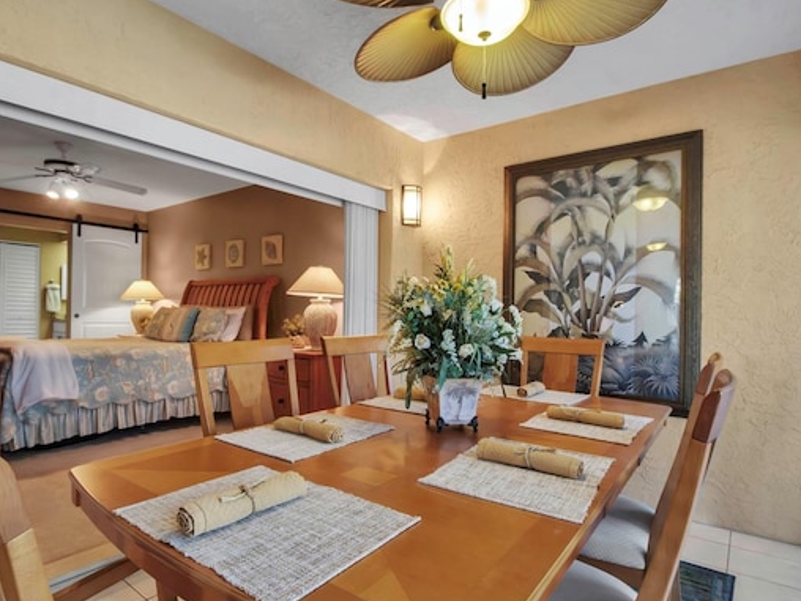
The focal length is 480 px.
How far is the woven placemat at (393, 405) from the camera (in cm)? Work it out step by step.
Edge pixels: (359, 401), (425, 413)
Actual size ≈ 26.9 cm
Apparent size = √((425 − 359)² + (413 − 401)²) = 67 px
Depth = focal length × actual size / apparent size = 480 × 26.9 / 67 = 192.7 cm
